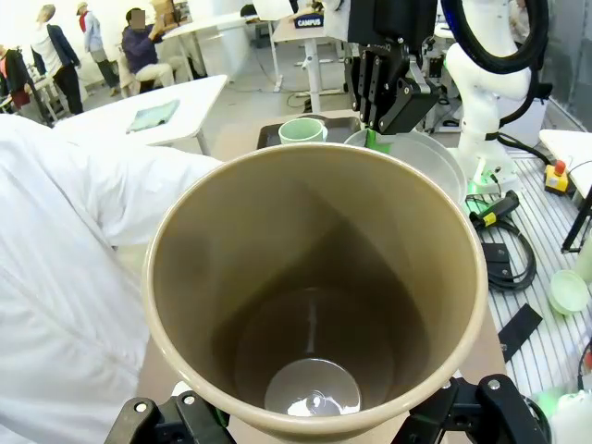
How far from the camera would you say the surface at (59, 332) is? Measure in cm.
Looking through the camera, the surface at (59, 332) is about 36.0cm away.
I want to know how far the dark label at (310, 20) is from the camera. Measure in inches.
The dark label at (310, 20) has a depth from the camera of 81.3in.
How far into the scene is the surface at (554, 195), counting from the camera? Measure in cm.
In camera coordinates, the surface at (554, 195) has a depth of 85.9cm.
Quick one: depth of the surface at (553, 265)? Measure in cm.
Along the camera's viewing axis, the surface at (553, 265) is 69.7cm out.
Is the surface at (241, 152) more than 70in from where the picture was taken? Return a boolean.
False
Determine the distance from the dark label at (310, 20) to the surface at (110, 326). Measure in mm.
From the dark label at (310, 20) to the surface at (110, 326) it is 2387mm.
